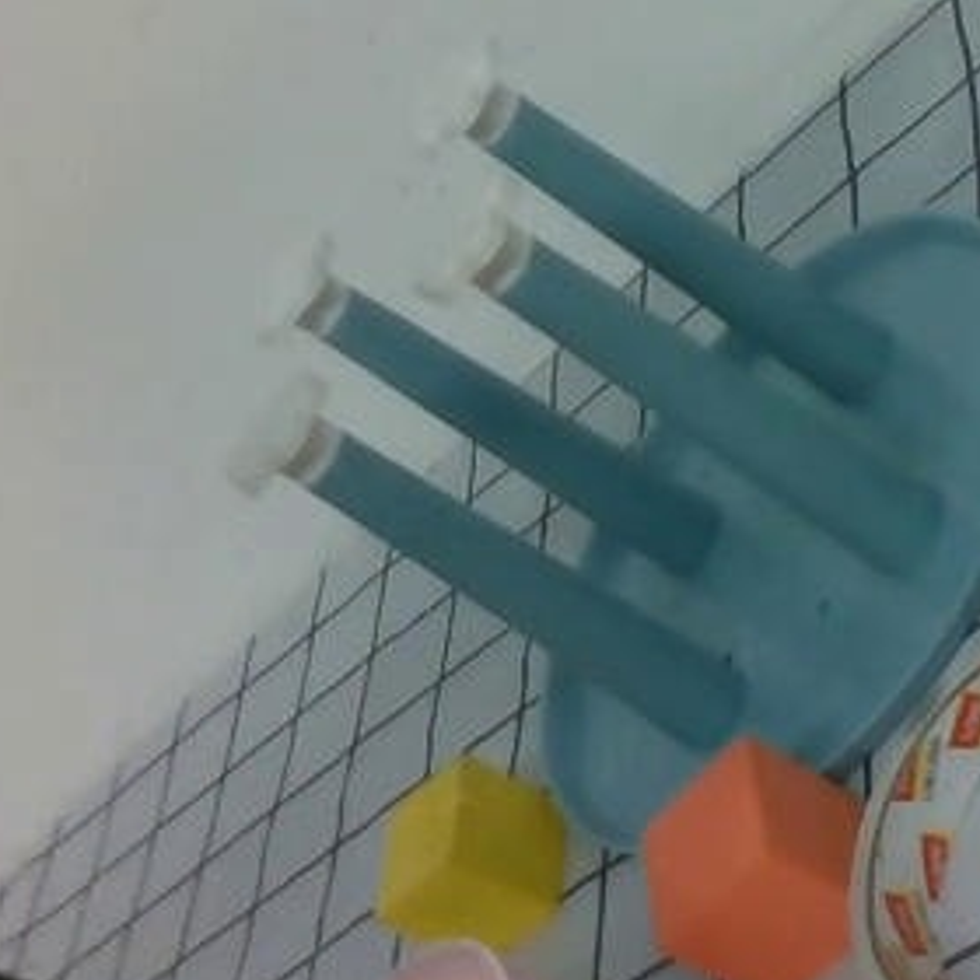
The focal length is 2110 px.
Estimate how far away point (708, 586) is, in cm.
51.1
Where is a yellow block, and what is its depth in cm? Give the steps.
Location: (474, 841)
Endpoints: (387, 843), (561, 859)
Span in pixels = √((561 − 387)² + (859 − 843)²) = 175 px
True span ≈ 4.2 cm
Depth = focal length × true span / span in pixels = 2110 × 4.2 / 175 = 50.6 cm
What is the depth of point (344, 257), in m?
0.63
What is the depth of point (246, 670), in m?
0.72
